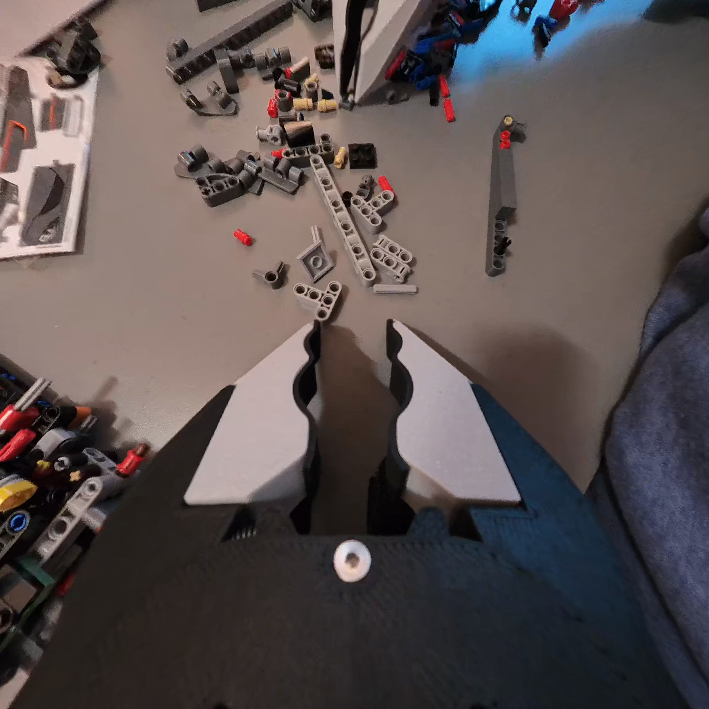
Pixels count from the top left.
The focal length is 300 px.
The z-distance from the camera to point (583, 255) is 17.4 cm.
The camera depth at point (613, 106) is 20.2 cm.
Between point (565, 43) and point (557, 315), the distance is 21.5 cm.
From the camera's viewpoint, the farther of point (209, 355) and point (291, 403) is point (209, 355).
Between point (565, 43) and point (685, 297), the more distant from the lens is point (565, 43).
